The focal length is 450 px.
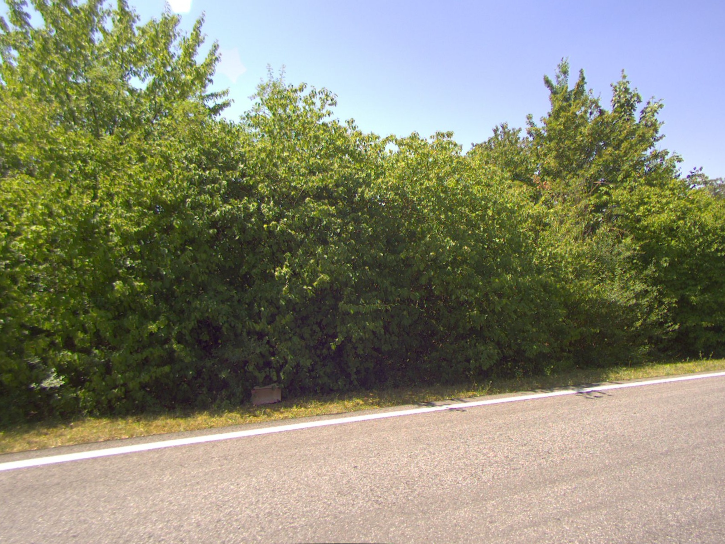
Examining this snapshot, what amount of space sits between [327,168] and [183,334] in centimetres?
303

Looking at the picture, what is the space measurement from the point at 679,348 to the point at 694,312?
3.36 feet

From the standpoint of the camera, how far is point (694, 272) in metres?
11.8

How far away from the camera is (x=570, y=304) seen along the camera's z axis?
421 inches

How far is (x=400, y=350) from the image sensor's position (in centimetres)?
789

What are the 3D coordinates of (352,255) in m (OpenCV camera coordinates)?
(-0.17, -0.23, 6.81)

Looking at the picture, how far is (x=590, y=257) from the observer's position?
11.2 metres

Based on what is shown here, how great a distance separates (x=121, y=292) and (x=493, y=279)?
5.23 meters

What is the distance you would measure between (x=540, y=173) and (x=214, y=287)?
1194cm

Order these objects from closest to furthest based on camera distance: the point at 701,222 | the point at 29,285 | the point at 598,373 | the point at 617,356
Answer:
the point at 29,285
the point at 598,373
the point at 617,356
the point at 701,222

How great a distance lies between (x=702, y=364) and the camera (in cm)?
904

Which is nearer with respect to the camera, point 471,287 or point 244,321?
point 244,321

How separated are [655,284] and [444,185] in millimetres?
7162

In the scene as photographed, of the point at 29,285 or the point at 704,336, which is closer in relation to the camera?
the point at 29,285

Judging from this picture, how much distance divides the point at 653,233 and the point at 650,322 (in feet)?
7.47

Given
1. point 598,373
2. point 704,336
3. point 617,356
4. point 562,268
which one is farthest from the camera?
point 704,336

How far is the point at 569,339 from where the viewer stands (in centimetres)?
1078

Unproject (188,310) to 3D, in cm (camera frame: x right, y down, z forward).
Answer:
(-231, 49, 581)

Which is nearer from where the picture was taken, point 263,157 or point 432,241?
point 263,157

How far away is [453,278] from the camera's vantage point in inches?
283

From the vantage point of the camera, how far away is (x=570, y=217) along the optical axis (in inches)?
448

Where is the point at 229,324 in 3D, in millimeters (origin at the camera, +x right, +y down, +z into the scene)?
(-1842, 703, 6114)

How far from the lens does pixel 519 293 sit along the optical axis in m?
7.99
